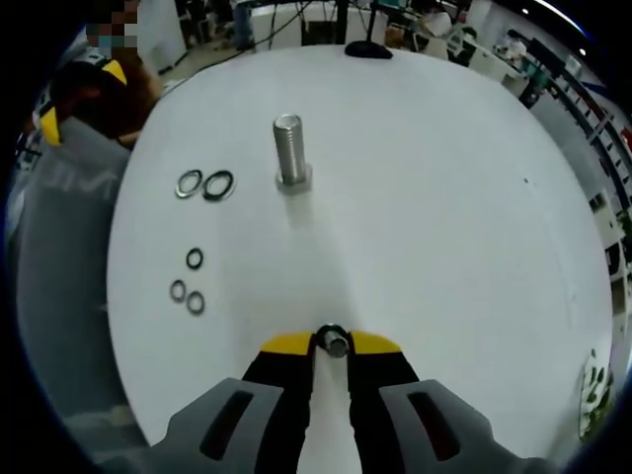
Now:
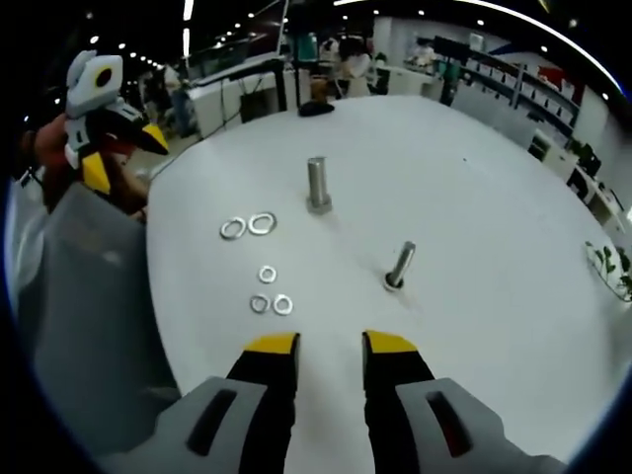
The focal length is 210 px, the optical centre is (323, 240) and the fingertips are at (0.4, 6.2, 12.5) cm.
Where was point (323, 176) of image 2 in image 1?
[299, 146]
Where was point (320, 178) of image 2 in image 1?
[293, 148]
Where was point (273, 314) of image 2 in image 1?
[186, 310]
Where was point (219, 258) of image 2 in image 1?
[164, 218]
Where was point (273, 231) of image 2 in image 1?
[226, 198]
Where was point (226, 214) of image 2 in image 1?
[192, 163]
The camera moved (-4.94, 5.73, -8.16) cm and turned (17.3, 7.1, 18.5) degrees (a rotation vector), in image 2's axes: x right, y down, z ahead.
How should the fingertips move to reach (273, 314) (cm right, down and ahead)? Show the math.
Same point in image 1: (186, 310)
Lens distortion: too large to triangulate
Depth by eye ≈ 17.6 cm
Right of the camera ≈ -4.5 cm
Down from the camera ≈ 6.6 cm
Offset = (right, down, depth) - fingertips = (-4.5, 6.6, 17.6) - (0.4, 6.2, 12.5) = (-4.9, 0.4, 5.1) cm
Would the fingertips close on that exact spot? no
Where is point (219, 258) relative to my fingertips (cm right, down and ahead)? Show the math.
Same point in image 1: (164, 218)
Lens distortion: too large to triangulate
Depth by eye ≈ 21.7 cm
Right of the camera ≈ -11.7 cm
Down from the camera ≈ 2.0 cm
Offset = (right, down, depth) - fingertips = (-11.7, 2.0, 21.7) - (0.4, 6.2, 12.5) = (-12.1, -4.2, 9.2) cm
Would the fingertips close on that exact spot? no
